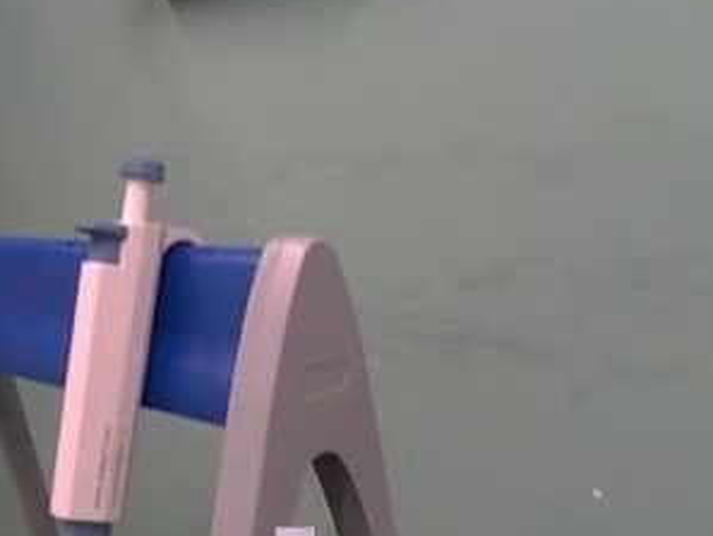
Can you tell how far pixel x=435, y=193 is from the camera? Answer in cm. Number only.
75.4

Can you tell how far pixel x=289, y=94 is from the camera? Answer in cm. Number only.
82.4

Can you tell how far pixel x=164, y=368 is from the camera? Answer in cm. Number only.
37.7

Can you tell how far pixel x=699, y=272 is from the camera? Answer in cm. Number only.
65.0

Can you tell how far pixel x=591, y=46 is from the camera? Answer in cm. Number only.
67.7

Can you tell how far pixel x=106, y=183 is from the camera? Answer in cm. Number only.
96.7

